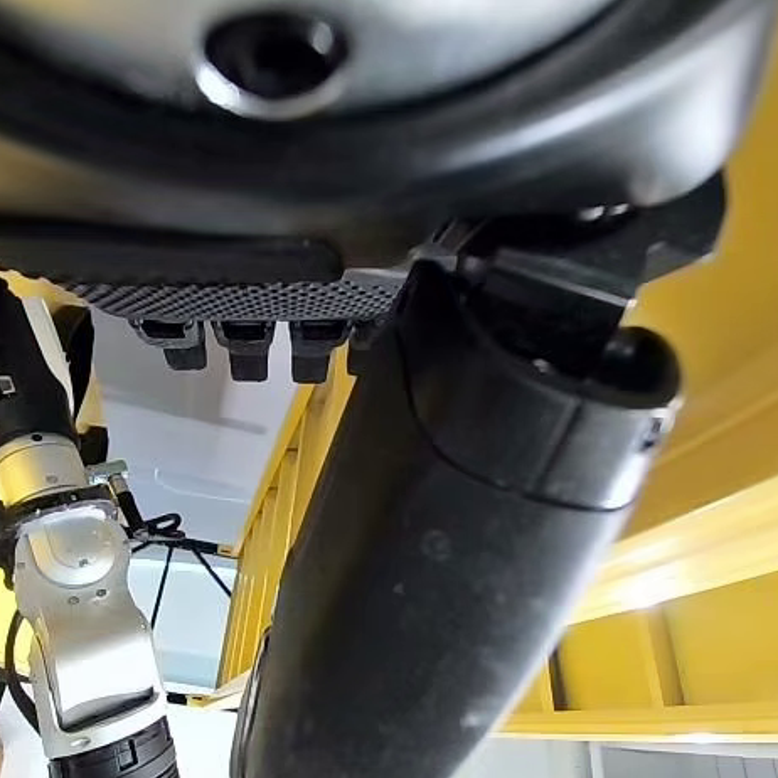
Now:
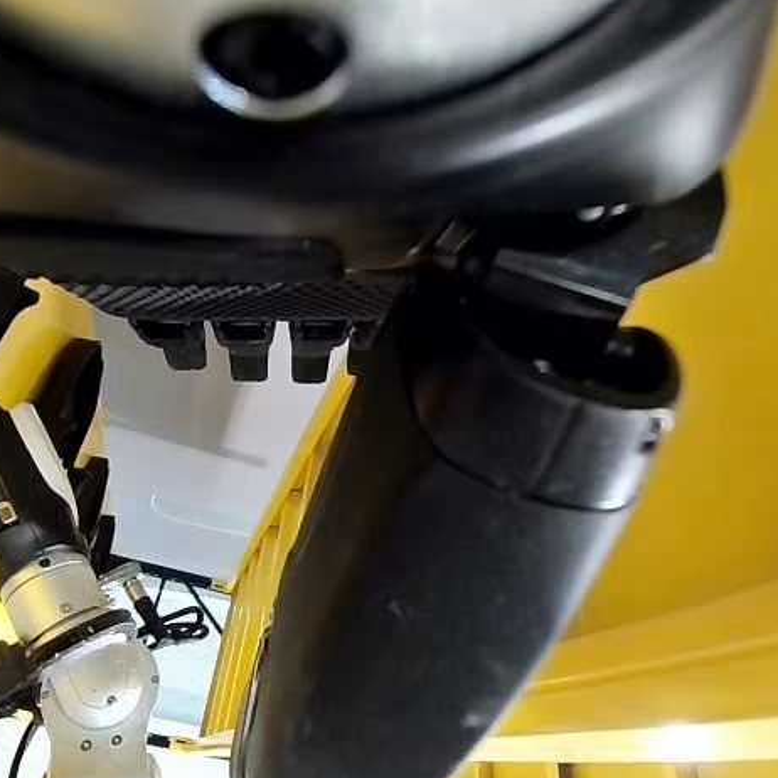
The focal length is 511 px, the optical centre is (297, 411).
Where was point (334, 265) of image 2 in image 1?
on the gripper
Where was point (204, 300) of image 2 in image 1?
on the gripper
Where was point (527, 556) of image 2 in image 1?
on the gripper
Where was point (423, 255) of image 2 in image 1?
on the gripper
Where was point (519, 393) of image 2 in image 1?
on the gripper
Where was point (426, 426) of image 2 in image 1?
on the gripper
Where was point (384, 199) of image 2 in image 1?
on the gripper
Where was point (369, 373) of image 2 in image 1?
on the gripper
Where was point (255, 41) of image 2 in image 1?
on the gripper
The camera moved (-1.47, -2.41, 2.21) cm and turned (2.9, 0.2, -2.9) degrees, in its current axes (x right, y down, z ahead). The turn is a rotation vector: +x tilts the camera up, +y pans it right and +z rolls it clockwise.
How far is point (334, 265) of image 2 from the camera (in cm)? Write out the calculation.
In image 1: it moves with the camera, so can't triangulate
Depth by eye ≈ 6.8 cm
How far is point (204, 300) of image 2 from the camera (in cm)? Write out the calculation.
In image 1: it moves with the camera, so can't triangulate
Depth by eye ≈ 9.1 cm
